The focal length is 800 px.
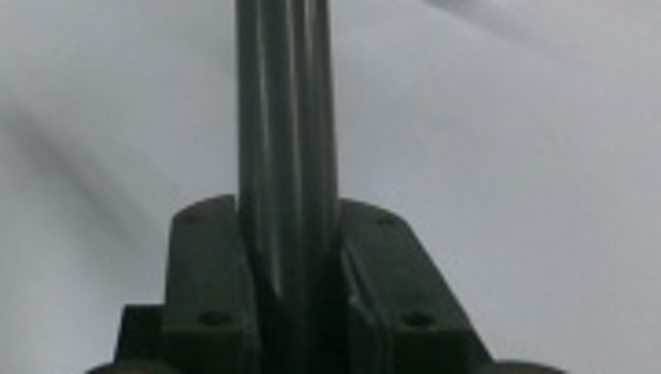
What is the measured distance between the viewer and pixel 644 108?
0.294 m

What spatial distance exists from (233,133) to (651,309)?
0.499 feet

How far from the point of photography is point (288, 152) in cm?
8.8

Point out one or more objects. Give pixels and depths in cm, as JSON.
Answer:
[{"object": "black handle", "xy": [288, 108], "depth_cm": 8.8}]

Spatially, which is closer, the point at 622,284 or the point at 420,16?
the point at 622,284

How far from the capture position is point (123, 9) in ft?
1.264

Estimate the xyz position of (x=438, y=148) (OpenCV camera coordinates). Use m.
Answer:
(0.036, -0.013, 0.284)

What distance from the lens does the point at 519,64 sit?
32.1cm

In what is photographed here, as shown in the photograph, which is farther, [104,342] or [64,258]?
[64,258]

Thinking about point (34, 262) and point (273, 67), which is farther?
point (34, 262)

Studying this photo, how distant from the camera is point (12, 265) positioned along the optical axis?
25.1 cm

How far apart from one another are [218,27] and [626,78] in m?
0.170

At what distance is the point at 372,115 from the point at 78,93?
125 millimetres

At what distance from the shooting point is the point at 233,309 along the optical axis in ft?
0.249

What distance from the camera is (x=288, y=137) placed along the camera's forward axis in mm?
88

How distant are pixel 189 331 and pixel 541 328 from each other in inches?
6.55

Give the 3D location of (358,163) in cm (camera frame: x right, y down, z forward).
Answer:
(0.8, -0.8, 28.1)

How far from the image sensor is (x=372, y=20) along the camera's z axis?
35.6cm
